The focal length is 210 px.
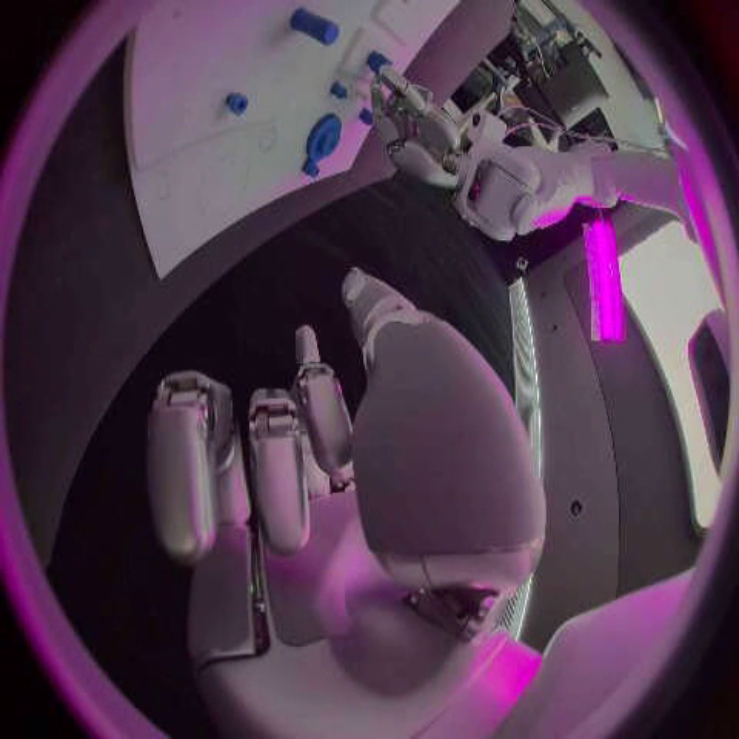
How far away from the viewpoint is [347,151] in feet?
0.97

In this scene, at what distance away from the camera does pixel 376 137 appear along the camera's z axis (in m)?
0.36

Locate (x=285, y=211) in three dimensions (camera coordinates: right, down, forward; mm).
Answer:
(-135, -219, 306)

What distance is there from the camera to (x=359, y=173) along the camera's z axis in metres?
0.43

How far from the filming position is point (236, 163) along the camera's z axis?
14.4cm

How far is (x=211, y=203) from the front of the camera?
0.499 ft

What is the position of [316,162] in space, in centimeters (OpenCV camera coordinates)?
(-6.8, -24.0, 24.0)

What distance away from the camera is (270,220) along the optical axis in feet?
0.93

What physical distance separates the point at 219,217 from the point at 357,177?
39.8cm

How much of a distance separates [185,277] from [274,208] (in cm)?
16.1

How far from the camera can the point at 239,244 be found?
25.3cm

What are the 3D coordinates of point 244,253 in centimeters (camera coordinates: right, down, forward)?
(-18.9, -14.8, 27.8)

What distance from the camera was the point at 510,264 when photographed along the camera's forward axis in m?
2.37

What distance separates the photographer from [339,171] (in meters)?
0.34
